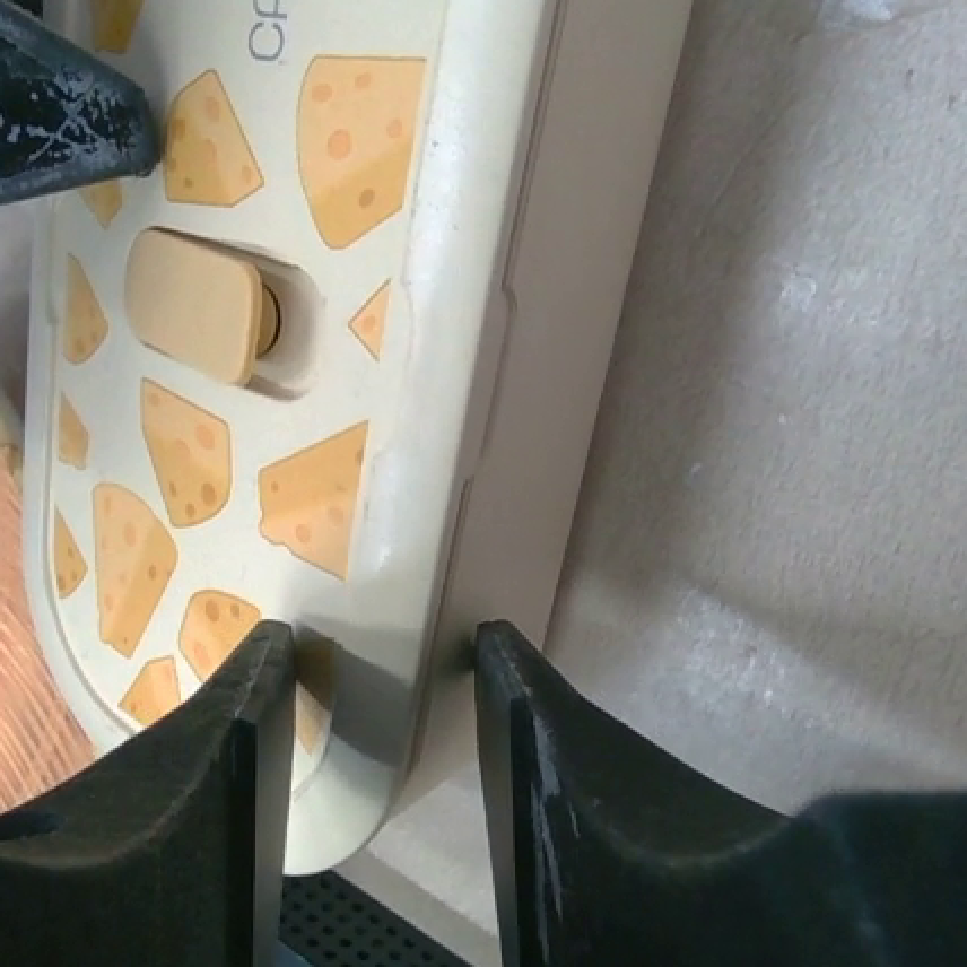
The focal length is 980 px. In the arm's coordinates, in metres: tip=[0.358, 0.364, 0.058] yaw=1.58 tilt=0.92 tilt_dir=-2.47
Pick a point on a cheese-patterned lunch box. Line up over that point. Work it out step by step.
Cheese-patterned lunch box: at (326, 301)
Going straight down, the gripper lands at: (389, 670)
Error right in the image ≈ -0.005 m
Error up in the image ≈ 0.054 m
Image right, in the arm's axes = (cos(yaw), sin(yaw)) = (cos(1.58), sin(1.58)) = (-0.009, 1.000)
Image up, in the arm's axes = (-sin(yaw), cos(yaw)) = (-1.000, -0.009)
Move = error right * image right + error up * image up = -0.005 * (-0.009, 1.000) + 0.054 * (-1.000, -0.009) = (-0.054, -0.005) m
Goal = tip + move = (0.358, 0.364) + (-0.054, -0.005) = (0.304, 0.359) m
Distance to move = sqrt((-0.054)^2 + (-0.005)^2) = 0.054 m
Lined up before moving (within 0.02 m)? 0.054 >= 0.02, so no
